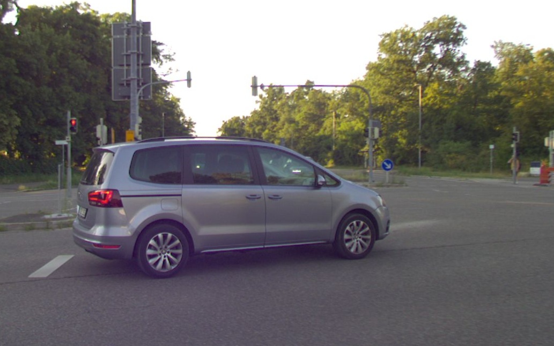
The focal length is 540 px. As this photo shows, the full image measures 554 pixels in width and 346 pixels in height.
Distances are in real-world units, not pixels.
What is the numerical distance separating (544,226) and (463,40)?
63763 mm

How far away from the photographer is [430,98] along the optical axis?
66.9 metres

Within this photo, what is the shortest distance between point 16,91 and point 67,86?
911cm

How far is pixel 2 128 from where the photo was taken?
34.3 metres

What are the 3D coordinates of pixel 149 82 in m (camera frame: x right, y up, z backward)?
(-6.88, 4.72, -28.06)

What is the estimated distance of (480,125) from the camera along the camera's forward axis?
7054 cm

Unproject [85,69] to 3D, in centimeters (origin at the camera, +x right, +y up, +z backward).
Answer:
(-1641, 860, -4382)

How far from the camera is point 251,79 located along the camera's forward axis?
3112 cm

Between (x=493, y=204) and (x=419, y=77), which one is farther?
(x=419, y=77)

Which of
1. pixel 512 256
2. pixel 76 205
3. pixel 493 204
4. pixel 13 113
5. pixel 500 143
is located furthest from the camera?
pixel 500 143

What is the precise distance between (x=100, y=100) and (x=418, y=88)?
40.0 m

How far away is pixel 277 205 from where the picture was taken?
7.15 meters

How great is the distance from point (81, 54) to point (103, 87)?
18.2 ft

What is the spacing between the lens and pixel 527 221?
1269 centimetres

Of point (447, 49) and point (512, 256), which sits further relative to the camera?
point (447, 49)

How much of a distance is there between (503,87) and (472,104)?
3.93 metres

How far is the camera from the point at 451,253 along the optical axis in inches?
338

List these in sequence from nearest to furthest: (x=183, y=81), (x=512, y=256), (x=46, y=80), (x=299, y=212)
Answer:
(x=299, y=212) → (x=512, y=256) → (x=183, y=81) → (x=46, y=80)

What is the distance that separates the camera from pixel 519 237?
33.5ft

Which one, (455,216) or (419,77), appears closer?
(455,216)

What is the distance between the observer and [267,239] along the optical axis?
7.12 metres

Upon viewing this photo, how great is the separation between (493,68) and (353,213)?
69.8m

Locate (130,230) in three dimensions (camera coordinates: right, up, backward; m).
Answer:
(-1.81, -0.69, -6.42)
